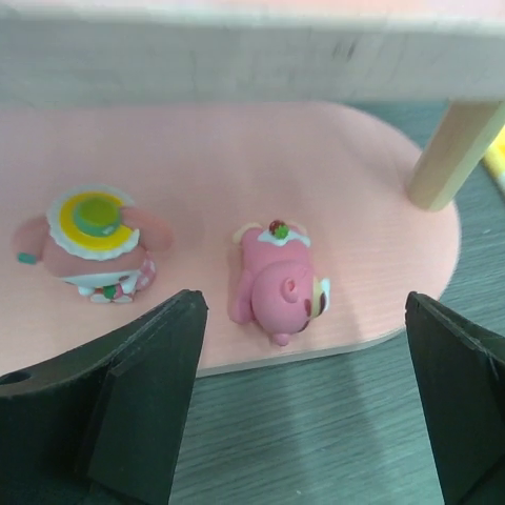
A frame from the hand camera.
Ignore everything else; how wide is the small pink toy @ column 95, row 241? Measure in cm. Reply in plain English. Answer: About 4.1 cm.
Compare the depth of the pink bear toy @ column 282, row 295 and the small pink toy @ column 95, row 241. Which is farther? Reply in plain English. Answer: My answer is the pink bear toy.
